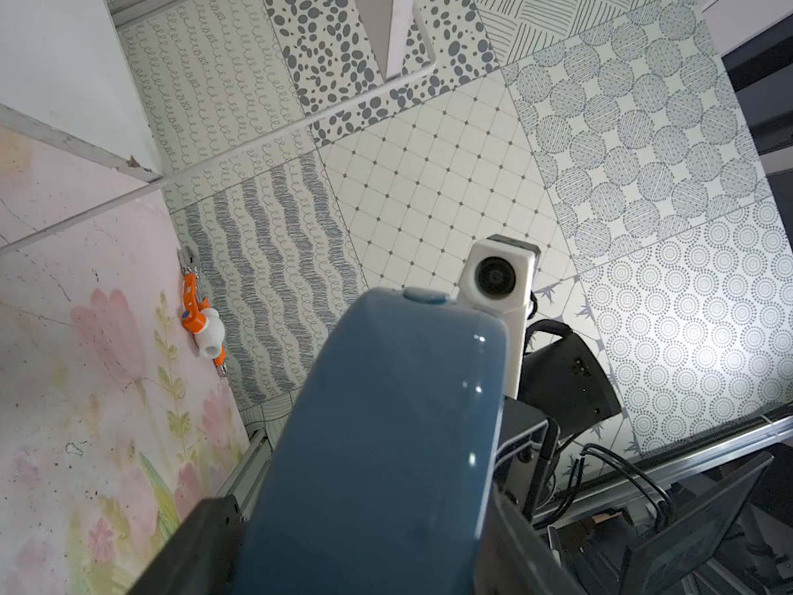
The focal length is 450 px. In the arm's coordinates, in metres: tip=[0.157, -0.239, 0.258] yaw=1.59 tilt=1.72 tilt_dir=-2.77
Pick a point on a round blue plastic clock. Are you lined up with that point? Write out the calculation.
Round blue plastic clock: at (378, 469)
Where the gripper would land if it went straight down: left of the picture
Gap right in the picture ≈ -0.015 m (measured parallel to the ground, though from here the point appears right of the landing spot)
Gap up in the picture ≈ -0.015 m
Picture right, in the arm's axes = (cos(yaw), sin(yaw)) = (cos(1.59), sin(1.59)) = (-0.019, 1.000)
Picture up, in the arm's axes = (-sin(yaw), cos(yaw)) = (-1.000, -0.019)
Move = gap right · picture right + gap up · picture up = -0.015 · (-0.019, 1.000) + (-0.015) · (-1.000, -0.019) = (0.015, -0.015) m
New position = tip + move = (0.157, -0.239) + (0.015, -0.015) = (0.172, -0.254) m
Length of the move = √(0.015² + (-0.015)²) = 0.021 m
Lined up (within 0.02 m)? 0.021 ≥ 0.02, so no
